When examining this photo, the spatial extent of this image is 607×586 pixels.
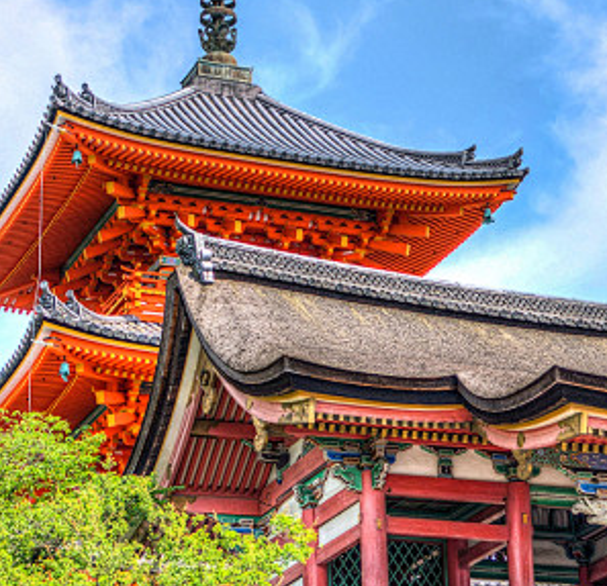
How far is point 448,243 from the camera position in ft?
129

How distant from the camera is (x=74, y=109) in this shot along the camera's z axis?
32309mm

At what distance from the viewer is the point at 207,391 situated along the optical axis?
2372cm

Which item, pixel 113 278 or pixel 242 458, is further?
pixel 113 278

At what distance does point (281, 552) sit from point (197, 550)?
1.16 metres

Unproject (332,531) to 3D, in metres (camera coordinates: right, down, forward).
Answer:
(0.38, 3.16, 22.59)

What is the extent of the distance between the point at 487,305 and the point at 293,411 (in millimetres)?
6900

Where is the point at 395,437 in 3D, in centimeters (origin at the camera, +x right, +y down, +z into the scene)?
(116, 183, 2153)

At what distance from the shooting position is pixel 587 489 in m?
21.7

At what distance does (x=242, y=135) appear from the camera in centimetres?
3696

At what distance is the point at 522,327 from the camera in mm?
26976

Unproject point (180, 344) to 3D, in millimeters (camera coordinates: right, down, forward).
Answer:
(-1712, 715, 24129)

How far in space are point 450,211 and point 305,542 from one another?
17138 mm

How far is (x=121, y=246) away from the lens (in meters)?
35.6

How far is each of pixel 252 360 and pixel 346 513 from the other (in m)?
2.36

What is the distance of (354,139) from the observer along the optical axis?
129 feet

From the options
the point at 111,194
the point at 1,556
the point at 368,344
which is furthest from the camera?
the point at 111,194

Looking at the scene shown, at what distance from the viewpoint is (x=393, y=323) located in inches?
1005

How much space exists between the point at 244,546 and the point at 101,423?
45.4 ft

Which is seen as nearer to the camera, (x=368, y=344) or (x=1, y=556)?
(x=1, y=556)

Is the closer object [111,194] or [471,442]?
[471,442]

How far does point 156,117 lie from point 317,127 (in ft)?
16.6

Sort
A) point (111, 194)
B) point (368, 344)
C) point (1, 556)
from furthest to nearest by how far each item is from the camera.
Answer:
point (111, 194), point (368, 344), point (1, 556)
